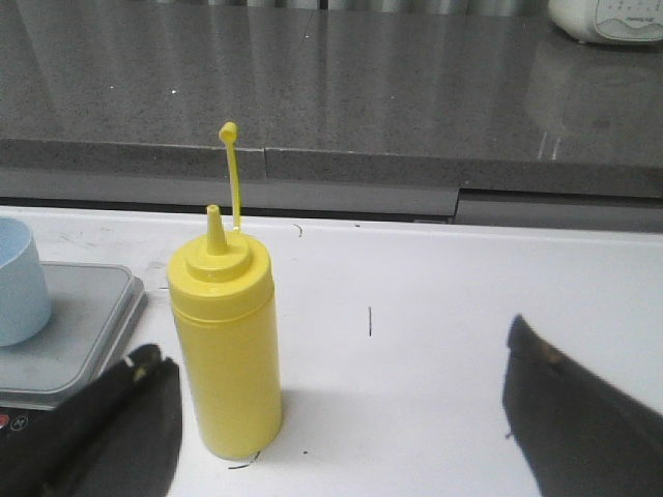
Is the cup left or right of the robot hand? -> left
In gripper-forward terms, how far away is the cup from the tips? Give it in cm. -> 24.6 cm
